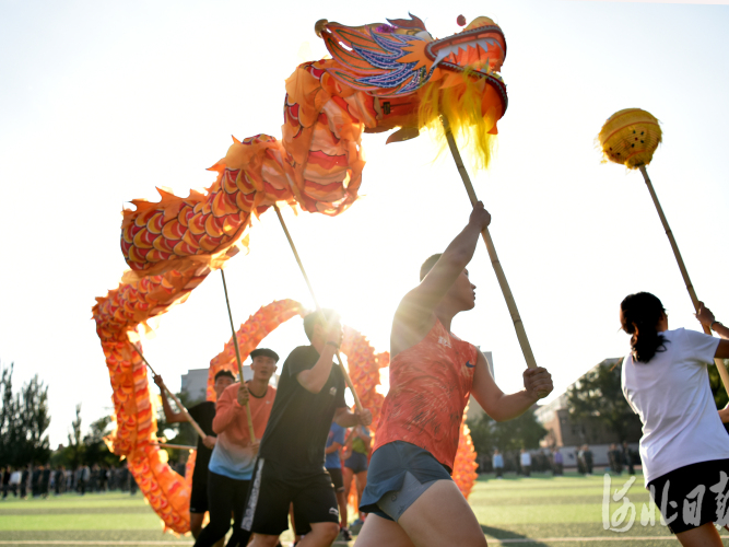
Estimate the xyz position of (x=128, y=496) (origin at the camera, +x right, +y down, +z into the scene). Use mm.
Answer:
(-9843, 9265, 23442)

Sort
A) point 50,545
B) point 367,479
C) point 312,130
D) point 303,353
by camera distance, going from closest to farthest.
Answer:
point 367,479 < point 312,130 < point 303,353 < point 50,545

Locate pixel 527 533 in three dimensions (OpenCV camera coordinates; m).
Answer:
(1.83, 2.92, 6.39)

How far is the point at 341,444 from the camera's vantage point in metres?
7.56

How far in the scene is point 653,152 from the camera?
440 cm

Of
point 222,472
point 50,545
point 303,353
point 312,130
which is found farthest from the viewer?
point 50,545

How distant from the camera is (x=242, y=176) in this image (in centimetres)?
374

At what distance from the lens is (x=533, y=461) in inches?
1343

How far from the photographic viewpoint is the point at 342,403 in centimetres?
426

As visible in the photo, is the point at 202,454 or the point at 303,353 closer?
the point at 303,353

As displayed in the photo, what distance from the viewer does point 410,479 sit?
188 cm

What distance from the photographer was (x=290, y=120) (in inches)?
125

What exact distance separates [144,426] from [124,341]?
1082mm

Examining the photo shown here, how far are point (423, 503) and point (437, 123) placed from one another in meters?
1.66

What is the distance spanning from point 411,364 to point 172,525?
529 cm

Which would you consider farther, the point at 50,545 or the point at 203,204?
the point at 50,545

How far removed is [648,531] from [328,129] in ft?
18.5

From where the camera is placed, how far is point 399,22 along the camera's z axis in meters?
2.98

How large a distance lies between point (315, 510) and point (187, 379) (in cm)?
5727

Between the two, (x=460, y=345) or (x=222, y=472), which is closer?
(x=460, y=345)

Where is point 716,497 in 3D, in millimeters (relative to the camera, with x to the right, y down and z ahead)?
(1459, 927, 2360)

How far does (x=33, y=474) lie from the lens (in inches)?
1080

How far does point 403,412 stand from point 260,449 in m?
1.82
